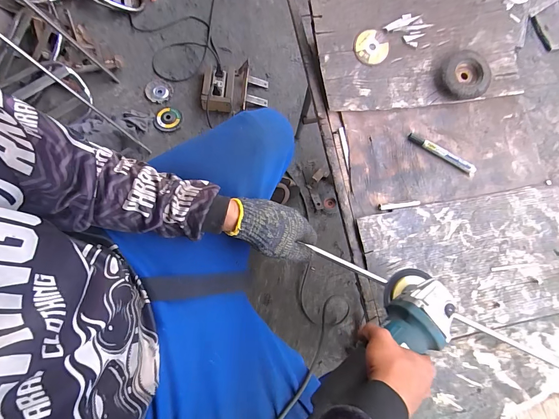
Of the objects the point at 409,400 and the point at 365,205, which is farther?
the point at 365,205

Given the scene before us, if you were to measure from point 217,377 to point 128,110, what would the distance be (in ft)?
2.777

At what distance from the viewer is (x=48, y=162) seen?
0.944 ft

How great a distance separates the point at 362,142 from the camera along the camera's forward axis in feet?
1.916

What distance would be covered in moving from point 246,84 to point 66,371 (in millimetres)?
949

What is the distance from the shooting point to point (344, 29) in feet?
1.921

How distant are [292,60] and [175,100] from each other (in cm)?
41.1

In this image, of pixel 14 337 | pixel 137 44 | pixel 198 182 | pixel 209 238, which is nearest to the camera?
pixel 14 337

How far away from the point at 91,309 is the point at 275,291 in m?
0.656

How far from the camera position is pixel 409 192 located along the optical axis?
575 mm

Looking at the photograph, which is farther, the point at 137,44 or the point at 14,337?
the point at 137,44

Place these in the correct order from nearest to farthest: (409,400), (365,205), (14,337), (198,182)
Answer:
(14,337)
(409,400)
(198,182)
(365,205)

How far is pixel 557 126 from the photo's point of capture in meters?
0.998

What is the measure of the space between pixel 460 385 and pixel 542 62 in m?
1.121

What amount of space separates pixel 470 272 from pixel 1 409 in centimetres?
62.6

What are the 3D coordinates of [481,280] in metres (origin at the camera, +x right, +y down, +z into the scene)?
(0.361, 0.127, 0.543)

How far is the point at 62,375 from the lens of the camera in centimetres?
23.2

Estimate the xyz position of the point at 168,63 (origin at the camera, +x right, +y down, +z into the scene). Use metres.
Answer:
(-0.371, -0.486, 1.013)

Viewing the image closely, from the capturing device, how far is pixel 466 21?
59.5 cm

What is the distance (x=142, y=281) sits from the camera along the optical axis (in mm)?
399

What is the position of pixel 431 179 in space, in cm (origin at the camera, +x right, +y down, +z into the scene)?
(29.1, -5.7, 58.2)

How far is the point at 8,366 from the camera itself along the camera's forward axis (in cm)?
18.0

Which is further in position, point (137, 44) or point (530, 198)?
point (137, 44)
